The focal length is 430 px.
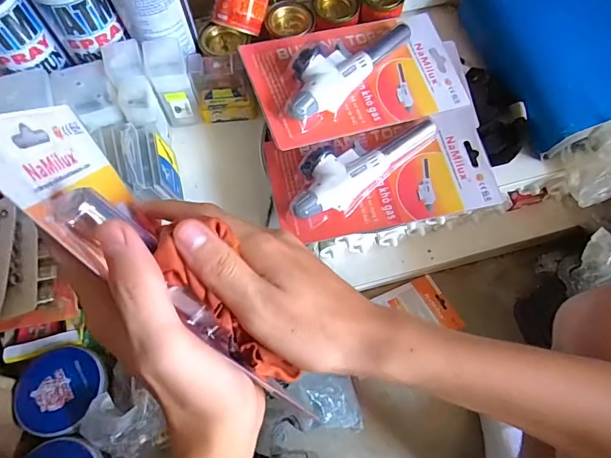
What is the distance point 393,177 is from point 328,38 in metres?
0.161

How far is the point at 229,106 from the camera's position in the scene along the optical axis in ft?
1.604

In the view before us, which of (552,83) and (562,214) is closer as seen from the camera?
(552,83)

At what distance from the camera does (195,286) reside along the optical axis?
0.761ft

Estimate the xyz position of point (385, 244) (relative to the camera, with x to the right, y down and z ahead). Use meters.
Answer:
(0.141, 0.028, 0.744)

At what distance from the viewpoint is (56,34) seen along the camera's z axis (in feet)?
1.403

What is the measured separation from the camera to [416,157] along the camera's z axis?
44.4 centimetres

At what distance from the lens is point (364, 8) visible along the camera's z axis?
50.4 cm

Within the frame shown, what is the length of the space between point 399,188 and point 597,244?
0.362 meters

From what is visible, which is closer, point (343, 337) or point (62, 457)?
point (343, 337)

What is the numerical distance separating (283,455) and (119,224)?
582 millimetres

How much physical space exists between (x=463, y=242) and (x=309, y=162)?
1.526ft

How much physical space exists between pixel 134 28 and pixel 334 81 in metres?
0.207

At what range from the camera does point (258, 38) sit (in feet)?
1.612

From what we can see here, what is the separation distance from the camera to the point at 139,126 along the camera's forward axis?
0.444 metres

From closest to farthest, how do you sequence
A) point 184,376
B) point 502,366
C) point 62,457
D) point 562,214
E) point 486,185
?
point 184,376 → point 502,366 → point 486,185 → point 62,457 → point 562,214

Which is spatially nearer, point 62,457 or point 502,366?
point 502,366

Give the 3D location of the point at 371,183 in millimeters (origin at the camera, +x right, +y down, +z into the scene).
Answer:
(66, -45, 423)

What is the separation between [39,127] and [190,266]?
0.110 m

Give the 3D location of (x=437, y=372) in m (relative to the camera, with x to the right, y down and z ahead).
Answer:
(0.071, 0.077, 0.226)

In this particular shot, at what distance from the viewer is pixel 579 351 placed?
0.986 feet

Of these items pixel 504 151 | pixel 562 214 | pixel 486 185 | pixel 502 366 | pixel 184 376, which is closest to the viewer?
pixel 184 376

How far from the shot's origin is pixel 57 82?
16.71 inches
